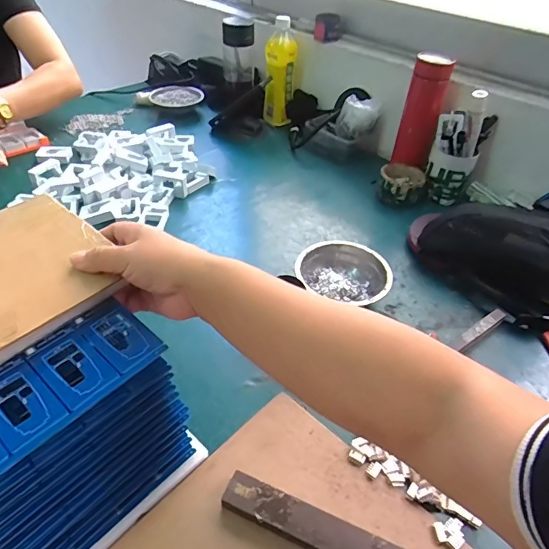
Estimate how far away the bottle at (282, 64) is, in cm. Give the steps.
Edge pixels: (282, 14), (279, 126)
True size across the line of sight ≈ 25.3 cm
Size in pixels = √((282 − 279)² + (126 − 14)²) = 112 px
Focal length ≈ 430 px
Distance from the camera = focal length × true size ÷ size in pixels = 430 × 25.3 ÷ 112 = 97.1 cm
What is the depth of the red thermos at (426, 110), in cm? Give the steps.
Edge pixels: (437, 54), (408, 165)
True size across the line of sight ≈ 20.7 cm
Size in pixels = √((437 − 408)² + (165 − 54)²) = 115 px
Distance from the camera = focal length × true size ÷ size in pixels = 430 × 20.7 ÷ 115 = 77.4 cm
